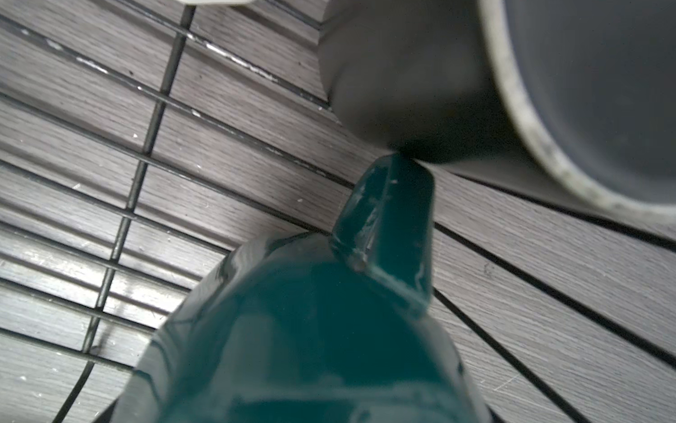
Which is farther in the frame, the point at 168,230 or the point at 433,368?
the point at 168,230

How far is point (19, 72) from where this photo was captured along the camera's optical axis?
0.380 feet

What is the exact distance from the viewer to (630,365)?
0.842ft

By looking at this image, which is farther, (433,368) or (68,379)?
(68,379)

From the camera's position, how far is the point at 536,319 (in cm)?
22.6

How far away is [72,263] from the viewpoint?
14.4cm

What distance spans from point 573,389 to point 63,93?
367mm

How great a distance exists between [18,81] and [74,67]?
1.01 inches

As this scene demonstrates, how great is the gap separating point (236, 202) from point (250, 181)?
13 mm

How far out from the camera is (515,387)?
23.9 centimetres

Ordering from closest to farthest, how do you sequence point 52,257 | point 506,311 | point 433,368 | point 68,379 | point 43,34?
point 433,368 → point 43,34 → point 52,257 → point 68,379 → point 506,311

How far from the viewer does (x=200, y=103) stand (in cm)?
13.8

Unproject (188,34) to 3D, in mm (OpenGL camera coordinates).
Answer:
(-68, 75, -127)

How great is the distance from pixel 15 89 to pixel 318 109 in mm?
140

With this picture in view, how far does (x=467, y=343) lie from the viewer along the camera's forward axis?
0.219 m

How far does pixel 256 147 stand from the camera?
0.150m

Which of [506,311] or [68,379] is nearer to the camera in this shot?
[68,379]

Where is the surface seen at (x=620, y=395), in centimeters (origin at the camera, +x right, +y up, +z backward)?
(21.0, -12.9, -26.3)

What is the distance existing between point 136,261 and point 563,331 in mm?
279

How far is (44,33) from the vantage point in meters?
0.115

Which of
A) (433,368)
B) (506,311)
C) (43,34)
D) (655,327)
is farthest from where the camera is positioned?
(655,327)

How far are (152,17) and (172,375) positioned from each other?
0.451ft

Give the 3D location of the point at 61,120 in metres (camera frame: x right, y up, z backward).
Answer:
(-0.129, 0.040, -0.124)
